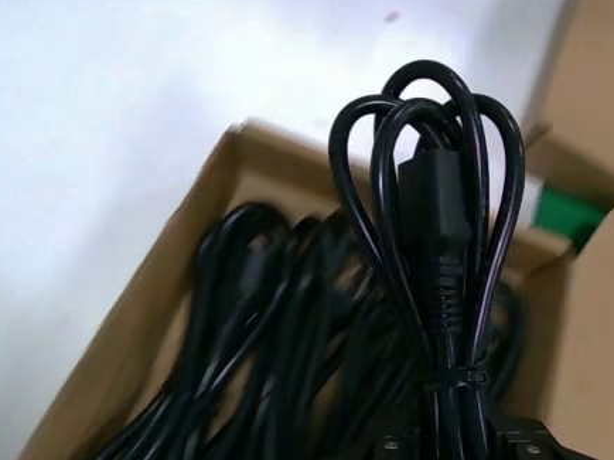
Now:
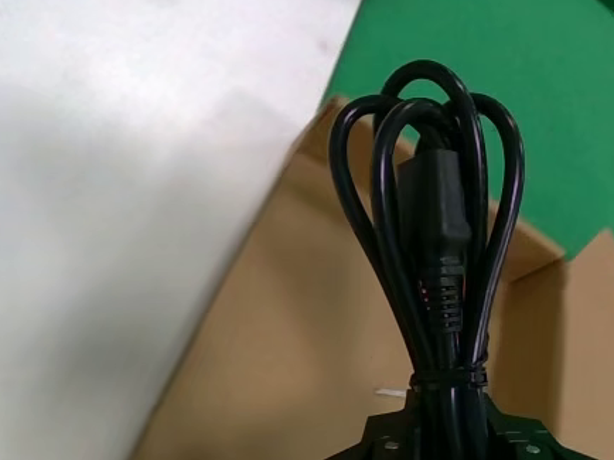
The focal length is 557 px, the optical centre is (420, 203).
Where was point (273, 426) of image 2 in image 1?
[609, 97]
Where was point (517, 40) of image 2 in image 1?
out of view
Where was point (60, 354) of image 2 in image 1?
[489, 44]
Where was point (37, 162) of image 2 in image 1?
out of view
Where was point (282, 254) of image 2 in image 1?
out of view
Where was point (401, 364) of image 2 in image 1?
out of view
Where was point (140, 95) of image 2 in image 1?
out of view
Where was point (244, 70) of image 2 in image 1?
out of view
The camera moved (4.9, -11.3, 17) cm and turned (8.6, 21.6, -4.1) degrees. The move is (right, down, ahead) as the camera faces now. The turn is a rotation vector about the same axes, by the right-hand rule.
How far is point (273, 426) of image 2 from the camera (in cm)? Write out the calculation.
In image 1: (609, 97)
Lens distortion: small
With the camera's turn undone = (609, 97) rotated by (-8.6, -21.6, 4.1) degrees = (394, 192)
Disparity in y = 192 − 426 = -234 px
Pixels from centre = 192 − 203 = -11 px
Depth = (focal length × move down − pixels from centre × move ahead) ÷ disparity = (557 × (-11.3) − (-11) × 17) ÷ (-234) = (-6294.1 − (-187)) ÷ (-234) = -6107.1 ÷ (-234) = 26.1 cm
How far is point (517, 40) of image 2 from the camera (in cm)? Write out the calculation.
In image 1: out of view, so can't triangulate
Depth by eye ≈ 53.0 cm
